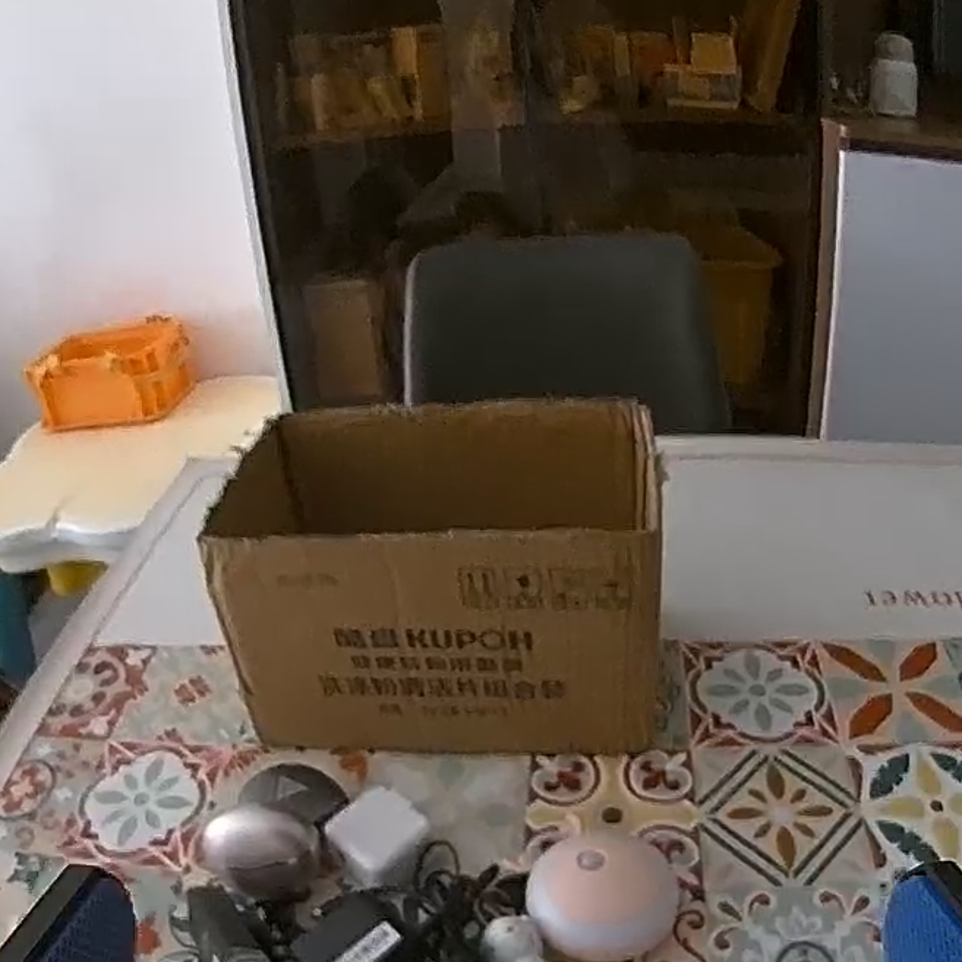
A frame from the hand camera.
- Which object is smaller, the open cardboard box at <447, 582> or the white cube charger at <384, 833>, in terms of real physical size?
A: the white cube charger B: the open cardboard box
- A: the white cube charger
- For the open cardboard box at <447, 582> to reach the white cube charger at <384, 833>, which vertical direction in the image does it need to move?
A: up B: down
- B: down
